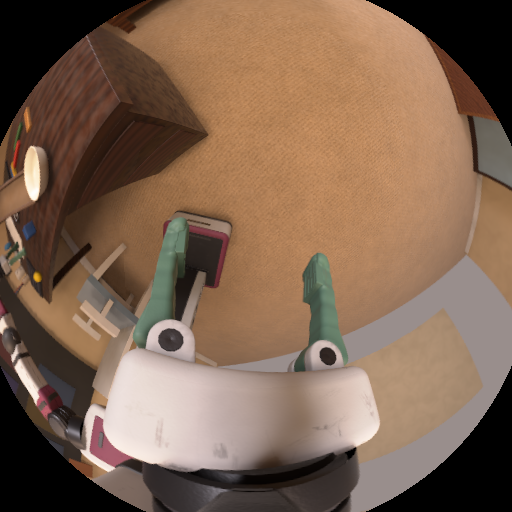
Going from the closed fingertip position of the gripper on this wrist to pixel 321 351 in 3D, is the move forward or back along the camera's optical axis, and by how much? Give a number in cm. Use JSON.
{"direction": "back", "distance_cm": 7.5}

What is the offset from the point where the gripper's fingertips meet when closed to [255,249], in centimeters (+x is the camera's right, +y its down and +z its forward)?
(0.1, -4.1, 106.0)

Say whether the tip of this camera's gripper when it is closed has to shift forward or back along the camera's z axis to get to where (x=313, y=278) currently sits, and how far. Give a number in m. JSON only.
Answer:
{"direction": "back", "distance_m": 0.022}

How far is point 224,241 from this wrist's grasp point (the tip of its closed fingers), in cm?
76.5

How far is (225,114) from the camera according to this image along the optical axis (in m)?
0.687

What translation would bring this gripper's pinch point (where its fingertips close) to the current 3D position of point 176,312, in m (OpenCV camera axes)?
(-0.367, 0.269, 0.558)

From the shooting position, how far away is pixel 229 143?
2.594 feet

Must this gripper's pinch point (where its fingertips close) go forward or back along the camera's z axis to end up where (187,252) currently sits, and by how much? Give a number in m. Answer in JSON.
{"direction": "forward", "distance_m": 0.776}

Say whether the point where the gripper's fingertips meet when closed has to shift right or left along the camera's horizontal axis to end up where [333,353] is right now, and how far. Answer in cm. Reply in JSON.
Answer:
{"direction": "right", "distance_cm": 3.9}

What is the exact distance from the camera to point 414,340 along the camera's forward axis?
238.7cm

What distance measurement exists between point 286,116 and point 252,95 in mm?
229

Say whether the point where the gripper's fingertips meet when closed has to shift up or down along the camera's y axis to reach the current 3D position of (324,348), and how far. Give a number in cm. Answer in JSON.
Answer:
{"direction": "down", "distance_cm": 4.6}

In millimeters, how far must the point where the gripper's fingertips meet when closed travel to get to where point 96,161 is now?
463

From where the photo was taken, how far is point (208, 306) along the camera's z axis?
155.8 cm

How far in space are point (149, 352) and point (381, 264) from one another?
1.784 metres

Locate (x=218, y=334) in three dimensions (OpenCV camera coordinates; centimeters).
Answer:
(-46.2, 96.7, 188.0)

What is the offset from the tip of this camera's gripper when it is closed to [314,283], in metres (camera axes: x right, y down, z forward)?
(0.044, 0.024, -0.028)

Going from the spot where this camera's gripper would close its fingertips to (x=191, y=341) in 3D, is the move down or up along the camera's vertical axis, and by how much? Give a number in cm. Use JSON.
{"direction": "down", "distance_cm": 3.5}

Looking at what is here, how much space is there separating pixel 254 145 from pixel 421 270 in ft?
7.739

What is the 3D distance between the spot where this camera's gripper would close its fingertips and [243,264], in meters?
1.140
